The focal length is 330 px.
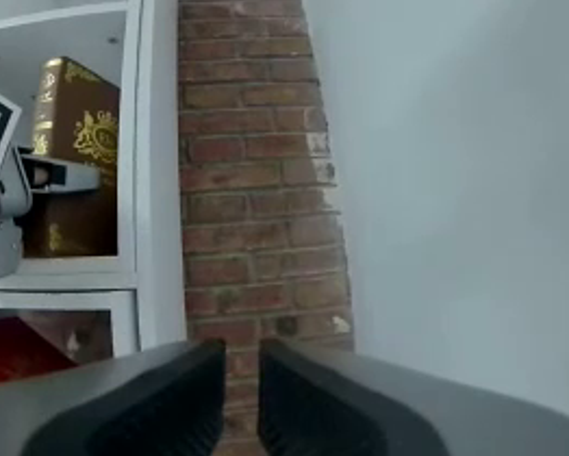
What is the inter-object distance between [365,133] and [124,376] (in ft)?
1.64

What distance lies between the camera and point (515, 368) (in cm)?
26.1

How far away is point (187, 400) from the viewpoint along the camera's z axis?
92 mm

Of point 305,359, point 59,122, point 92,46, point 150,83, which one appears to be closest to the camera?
point 305,359

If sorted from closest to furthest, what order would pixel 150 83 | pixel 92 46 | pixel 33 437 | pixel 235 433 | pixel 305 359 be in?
pixel 33 437
pixel 305 359
pixel 150 83
pixel 92 46
pixel 235 433

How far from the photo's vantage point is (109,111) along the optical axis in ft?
1.07

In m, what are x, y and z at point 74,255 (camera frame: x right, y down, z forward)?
(-0.200, 0.030, 0.280)

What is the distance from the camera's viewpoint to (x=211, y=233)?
1.984ft

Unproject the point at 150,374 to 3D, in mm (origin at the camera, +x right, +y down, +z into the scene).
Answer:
(-34, 40, 80)

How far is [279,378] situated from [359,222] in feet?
1.62

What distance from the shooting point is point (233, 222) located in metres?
0.61

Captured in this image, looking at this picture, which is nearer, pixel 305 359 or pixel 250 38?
pixel 305 359

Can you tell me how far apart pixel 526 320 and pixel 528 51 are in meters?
0.22

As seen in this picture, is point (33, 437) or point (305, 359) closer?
point (33, 437)

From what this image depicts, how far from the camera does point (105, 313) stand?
54.3cm

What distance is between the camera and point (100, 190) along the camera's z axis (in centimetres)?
31.8

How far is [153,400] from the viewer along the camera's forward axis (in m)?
0.07

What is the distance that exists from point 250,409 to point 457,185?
519 mm

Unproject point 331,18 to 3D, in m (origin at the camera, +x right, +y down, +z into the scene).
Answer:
(0.099, -0.405, 0.564)

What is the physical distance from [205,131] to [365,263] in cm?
39.6

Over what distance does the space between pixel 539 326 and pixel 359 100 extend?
412 mm

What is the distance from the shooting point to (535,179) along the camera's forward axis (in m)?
0.23

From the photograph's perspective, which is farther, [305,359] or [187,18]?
[187,18]
